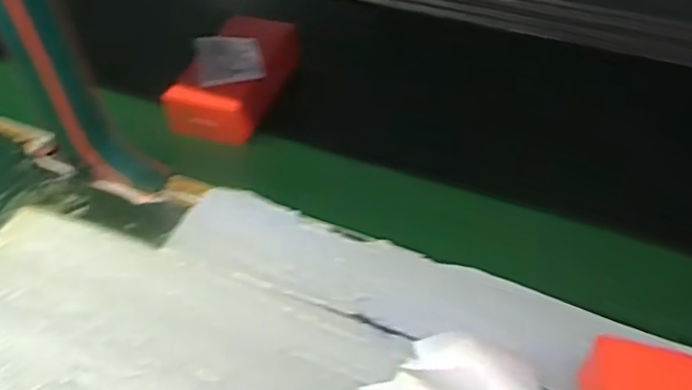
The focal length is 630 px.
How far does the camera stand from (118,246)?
633mm

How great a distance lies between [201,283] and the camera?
59.7cm

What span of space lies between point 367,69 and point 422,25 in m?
0.10

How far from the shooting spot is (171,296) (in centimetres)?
59.1

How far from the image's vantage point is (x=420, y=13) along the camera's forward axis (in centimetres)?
86.2

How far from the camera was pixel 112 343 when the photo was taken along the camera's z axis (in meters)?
0.57

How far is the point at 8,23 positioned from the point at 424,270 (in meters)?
0.44

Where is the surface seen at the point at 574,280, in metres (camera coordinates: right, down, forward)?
(0.326, 0.118, 0.896)

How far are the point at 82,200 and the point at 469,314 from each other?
425 millimetres

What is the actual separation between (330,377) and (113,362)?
18.9 cm

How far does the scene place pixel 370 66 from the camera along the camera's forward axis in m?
0.91

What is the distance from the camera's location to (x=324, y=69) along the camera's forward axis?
3.065 ft

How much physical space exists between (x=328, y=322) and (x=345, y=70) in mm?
469

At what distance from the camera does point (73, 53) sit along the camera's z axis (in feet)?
2.06

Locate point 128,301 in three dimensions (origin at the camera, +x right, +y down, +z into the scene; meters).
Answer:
(-0.201, 0.096, 0.593)

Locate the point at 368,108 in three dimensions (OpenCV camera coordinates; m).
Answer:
(0.035, -0.133, 0.932)

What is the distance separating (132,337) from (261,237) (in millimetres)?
146

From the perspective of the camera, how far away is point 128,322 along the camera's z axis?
0.58 metres
